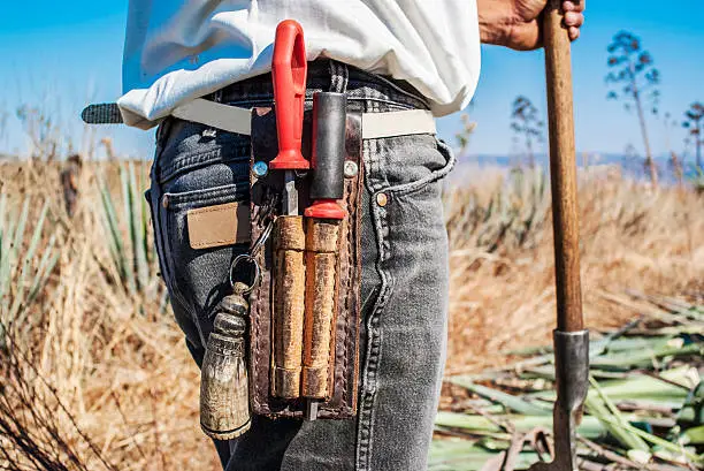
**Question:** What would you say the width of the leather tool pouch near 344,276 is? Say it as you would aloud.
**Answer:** ninety millimetres

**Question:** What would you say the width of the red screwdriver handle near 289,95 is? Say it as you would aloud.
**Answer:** twenty-seven millimetres

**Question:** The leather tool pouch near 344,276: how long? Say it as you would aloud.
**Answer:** two hundred seventy-six millimetres

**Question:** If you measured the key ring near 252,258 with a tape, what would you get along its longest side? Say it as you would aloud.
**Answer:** sixty-seven millimetres

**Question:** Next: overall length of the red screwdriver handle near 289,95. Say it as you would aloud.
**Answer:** one hundred thirty millimetres

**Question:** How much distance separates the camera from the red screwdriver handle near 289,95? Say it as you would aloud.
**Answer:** nine hundred twenty millimetres

